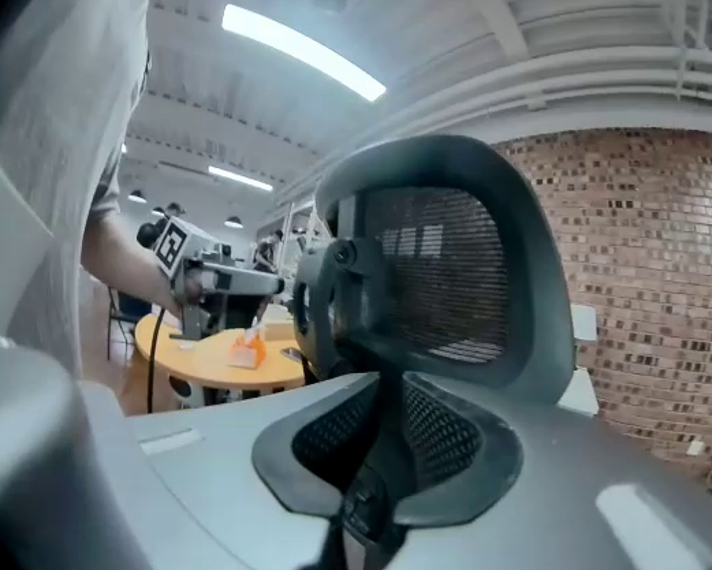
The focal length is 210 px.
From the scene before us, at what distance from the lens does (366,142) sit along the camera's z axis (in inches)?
79.16

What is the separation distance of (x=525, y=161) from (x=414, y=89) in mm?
1247

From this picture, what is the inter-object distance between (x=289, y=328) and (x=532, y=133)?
2075mm

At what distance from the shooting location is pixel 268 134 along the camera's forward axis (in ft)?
8.731

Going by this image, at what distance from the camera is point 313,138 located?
262.1cm

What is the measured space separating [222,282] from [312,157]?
3.564 meters

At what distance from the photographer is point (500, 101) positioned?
93.4 cm

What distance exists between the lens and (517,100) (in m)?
0.855

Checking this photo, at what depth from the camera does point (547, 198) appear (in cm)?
93.0

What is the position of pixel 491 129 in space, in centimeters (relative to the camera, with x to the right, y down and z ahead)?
(108.8, -131.2, 122.2)

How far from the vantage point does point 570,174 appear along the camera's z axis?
78.8 centimetres

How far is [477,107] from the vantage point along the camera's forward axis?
1055 millimetres

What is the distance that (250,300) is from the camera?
0.959ft

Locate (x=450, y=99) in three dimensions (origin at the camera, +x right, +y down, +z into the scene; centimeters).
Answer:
(65.3, -139.4, 109.6)

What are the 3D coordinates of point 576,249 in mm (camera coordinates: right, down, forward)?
(1287, -198, 800)

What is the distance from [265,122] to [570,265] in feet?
12.110

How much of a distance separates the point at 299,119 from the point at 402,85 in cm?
144.1
